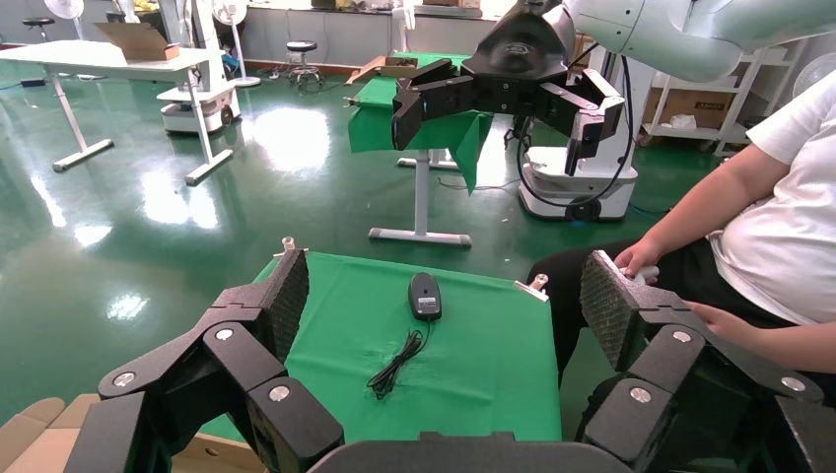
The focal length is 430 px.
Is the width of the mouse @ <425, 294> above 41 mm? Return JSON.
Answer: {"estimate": true}
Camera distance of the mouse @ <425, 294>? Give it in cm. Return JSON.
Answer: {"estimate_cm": 84.8}
